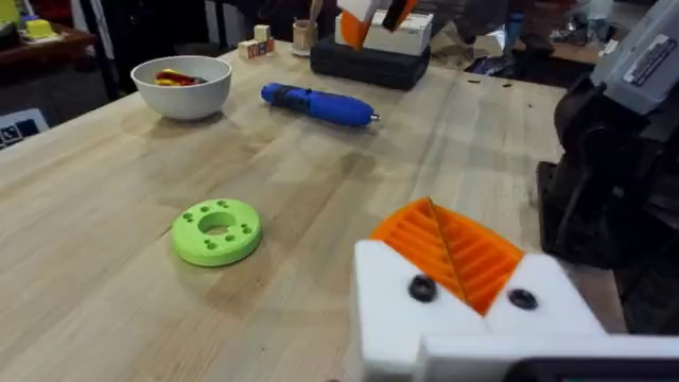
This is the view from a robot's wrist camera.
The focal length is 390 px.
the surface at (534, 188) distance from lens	52 cm
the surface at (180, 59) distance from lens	67 cm
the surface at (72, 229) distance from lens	41 cm
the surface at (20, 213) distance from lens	43 cm
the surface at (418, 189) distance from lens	51 cm
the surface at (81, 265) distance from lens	37 cm
